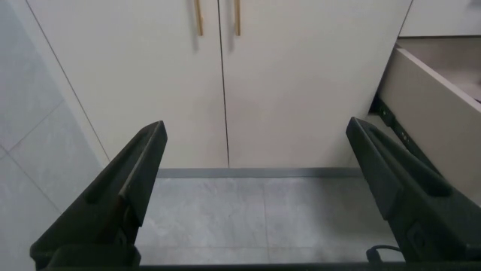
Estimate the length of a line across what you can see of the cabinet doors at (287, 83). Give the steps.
Real span ≈ 40.9 cm
Edge pixels: (223, 83), (376, 83)
Apparent span = 376 - 223 = 153 px
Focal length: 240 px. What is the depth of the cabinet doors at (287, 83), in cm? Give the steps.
Distance from the camera = focal length * real span / apparent span = 240 * 40.9 / 153 = 64.2 cm
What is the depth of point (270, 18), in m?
0.534
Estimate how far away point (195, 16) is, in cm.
52.7
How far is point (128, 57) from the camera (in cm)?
58.5
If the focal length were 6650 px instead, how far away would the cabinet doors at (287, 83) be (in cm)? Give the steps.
Distance from the camera = focal length * real span / apparent span = 6650 * 40.9 / 153 = 1777.7 cm
